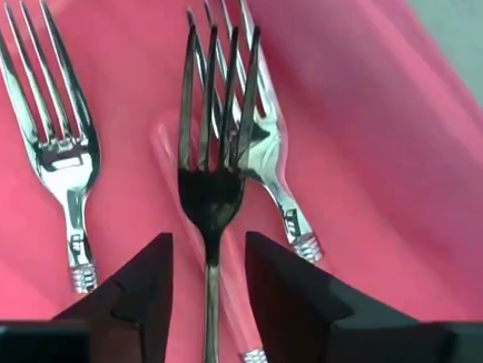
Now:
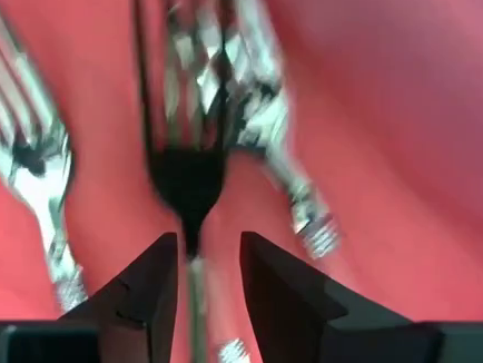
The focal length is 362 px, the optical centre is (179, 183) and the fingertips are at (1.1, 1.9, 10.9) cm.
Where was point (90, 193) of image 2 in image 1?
[111, 194]
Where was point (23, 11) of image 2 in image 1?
[77, 42]
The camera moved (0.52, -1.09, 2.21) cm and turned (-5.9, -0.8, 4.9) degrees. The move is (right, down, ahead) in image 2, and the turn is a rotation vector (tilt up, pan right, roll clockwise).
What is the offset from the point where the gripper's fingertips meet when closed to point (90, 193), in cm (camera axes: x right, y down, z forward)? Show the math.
In image 1: (111, 194)
Lens distortion: small
Without the rotation = (111, 194) rotated by (5.9, 0.8, -4.9) degrees = (116, 162)
Parallax in y = 162 - 193 = -31 px
Pixels from centre = 162 - 183 = -21 px
Depth = (focal length * move down - pixels from centre * move ahead) / parallax = (362 * (-1.09) - (-21) * 2.21) / (-31) = (-394.58 - (-46.41)) / (-31) = -348.17 / (-31) = 11.2 cm
Right of the camera = (x - centre x) * depth / focal length = (90 - 179) * 11.2 / 362 = -2.8 cm
Down from the camera = (y - centre y) * depth / focal length = (193 - 183) * 11.2 / 362 = 0.3 cm
Offset = (right, down, depth) - fingertips = (-2.8, 0.3, 11.2) - (1.1, 1.9, 10.9) = (-3.9, -1.6, 0.3) cm
Would the fingertips close on that exact spot? maybe
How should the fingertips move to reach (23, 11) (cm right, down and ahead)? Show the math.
In image 1: (77, 42)
Lens distortion: small
Without the rotation = (77, 42) rotated by (5.9, 0.8, -4.9) degrees = (64, 7)
Parallax in x = 64 - 23 = 41 px
Pixels from centre = 64 - 179 = -115 px
Depth = (focal length * move right - pixels from centre * move ahead) / parallax = (362 * 0.52 - (-115) * 2.21) / 41 = (188.24 - (-254.15)) / 41 = 442.39 / 41 = 10.8 cm
Right of the camera = (x - centre x) * depth / focal length = (23 - 179) * 10.8 / 362 = -4.7 cm
Down from the camera = (y - centre y) * depth / focal length = (11 - 183) * 10.8 / 362 = -5.1 cm
Offset = (right, down, depth) - fingertips = (-4.7, -5.1, 10.8) - (1.1, 1.9, 10.9) = (-5.8, -7.0, -0.1) cm
Would the fingertips close on that exact spot? no
